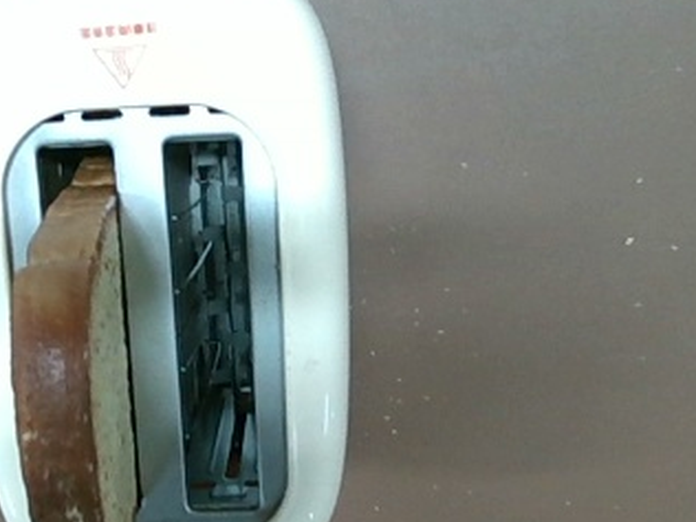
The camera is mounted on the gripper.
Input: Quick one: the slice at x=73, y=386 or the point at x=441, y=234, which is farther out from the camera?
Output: the point at x=441, y=234
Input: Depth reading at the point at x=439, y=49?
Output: 42.5 centimetres
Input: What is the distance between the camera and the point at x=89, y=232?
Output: 23.5 centimetres
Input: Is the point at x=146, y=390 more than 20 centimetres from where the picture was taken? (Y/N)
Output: Y
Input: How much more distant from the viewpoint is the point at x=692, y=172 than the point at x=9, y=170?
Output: 17.8 centimetres
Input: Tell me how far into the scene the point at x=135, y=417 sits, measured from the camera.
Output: 28.8 centimetres
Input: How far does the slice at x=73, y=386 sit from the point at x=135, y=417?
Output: 8.9 centimetres
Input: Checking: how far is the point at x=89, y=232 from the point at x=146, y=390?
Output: 7.4 centimetres
